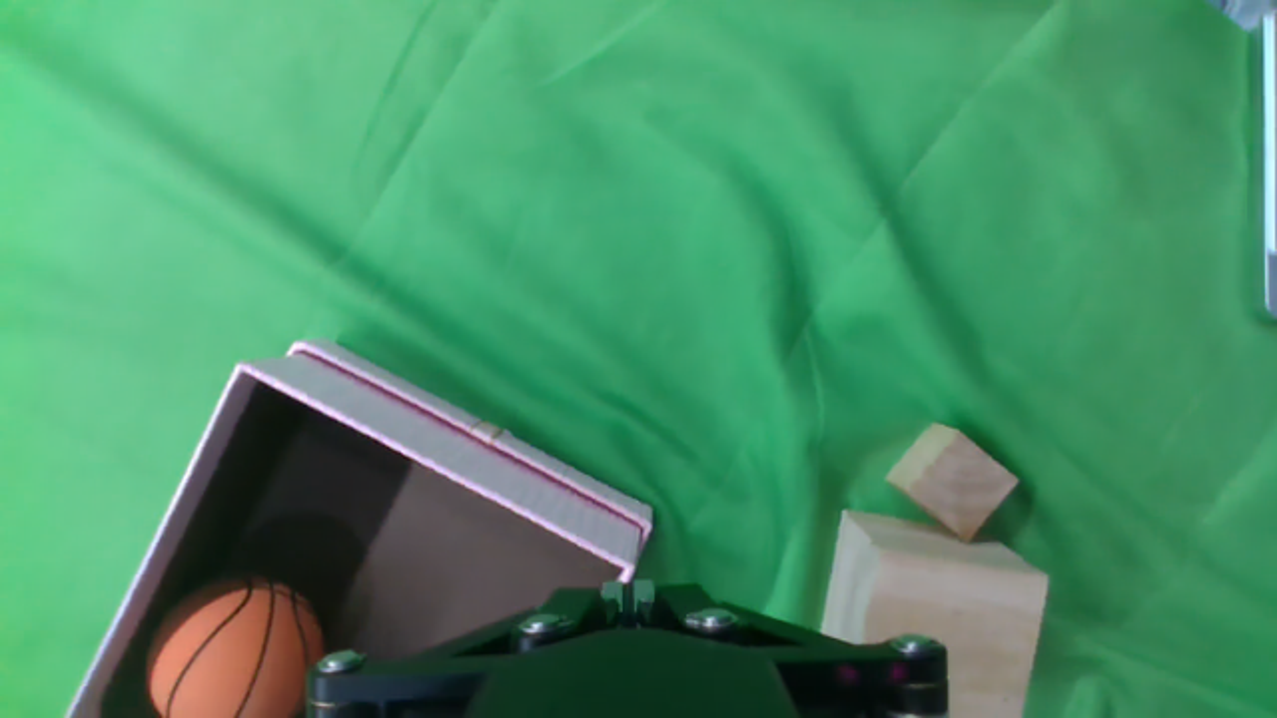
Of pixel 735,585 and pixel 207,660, pixel 207,660 is higher.
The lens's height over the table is 36.9 centimetres.
